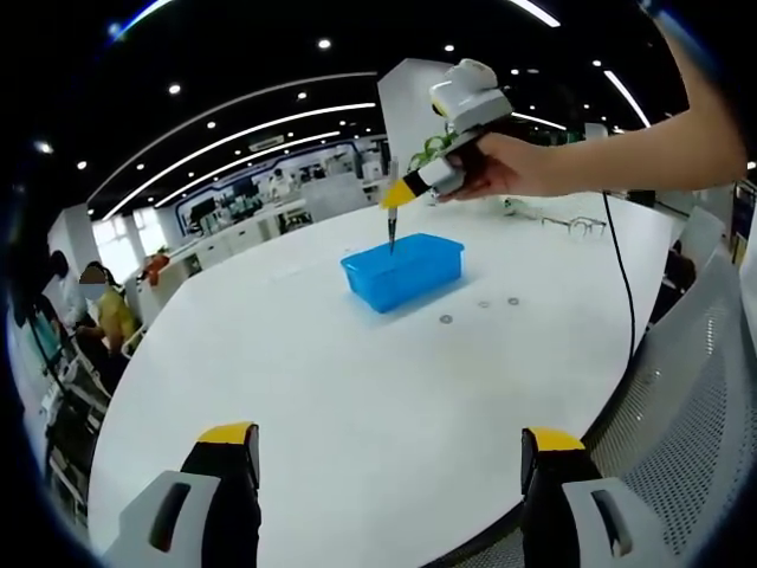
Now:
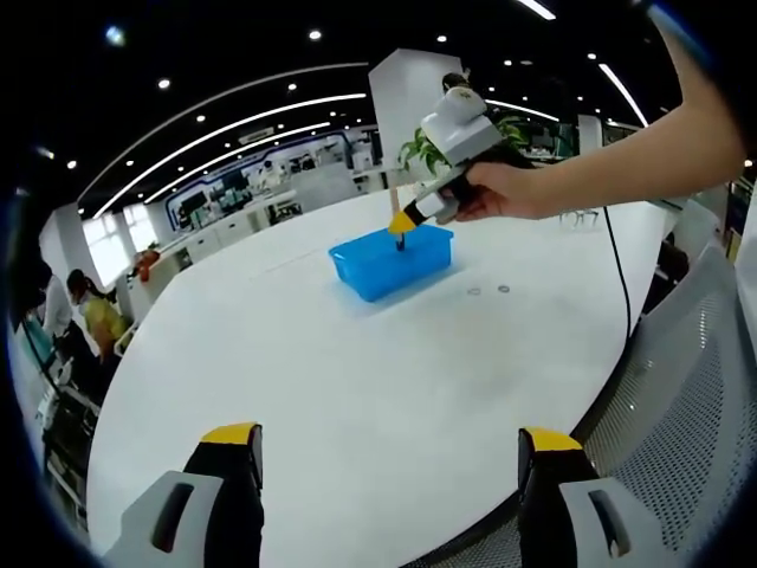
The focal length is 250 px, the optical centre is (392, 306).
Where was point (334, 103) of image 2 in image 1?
[343, 112]
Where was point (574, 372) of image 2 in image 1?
[581, 383]
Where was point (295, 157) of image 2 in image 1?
[305, 166]
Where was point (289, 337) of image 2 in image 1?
[299, 346]
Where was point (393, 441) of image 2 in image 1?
[401, 451]
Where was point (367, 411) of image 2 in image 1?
[376, 421]
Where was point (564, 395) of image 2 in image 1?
[571, 407]
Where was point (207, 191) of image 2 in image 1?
[217, 197]
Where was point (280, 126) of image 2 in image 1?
[290, 134]
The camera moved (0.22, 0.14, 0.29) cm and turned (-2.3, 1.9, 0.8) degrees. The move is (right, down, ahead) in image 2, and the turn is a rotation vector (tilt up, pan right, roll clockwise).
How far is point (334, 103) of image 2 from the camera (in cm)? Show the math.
Same point in image 1: (343, 112)
Lens distortion: too large to triangulate
Estimated depth ≈ 362.3 cm
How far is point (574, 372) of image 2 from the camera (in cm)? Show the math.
Same point in image 1: (581, 383)
Lens distortion: too large to triangulate
Estimated depth ≈ 18.6 cm
